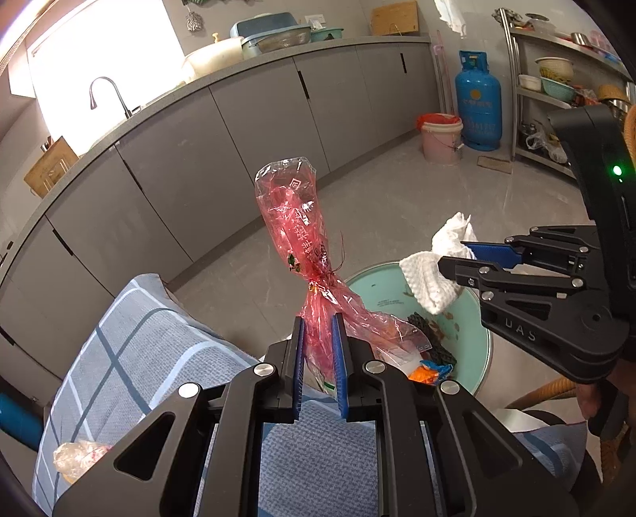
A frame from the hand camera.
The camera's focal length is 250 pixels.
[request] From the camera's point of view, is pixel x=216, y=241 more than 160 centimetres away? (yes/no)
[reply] no
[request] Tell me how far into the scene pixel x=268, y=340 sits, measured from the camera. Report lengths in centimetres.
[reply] 76.2 centimetres
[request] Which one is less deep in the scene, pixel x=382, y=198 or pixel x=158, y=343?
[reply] pixel x=158, y=343
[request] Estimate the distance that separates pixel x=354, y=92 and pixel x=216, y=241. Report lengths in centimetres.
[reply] 105.3 centimetres
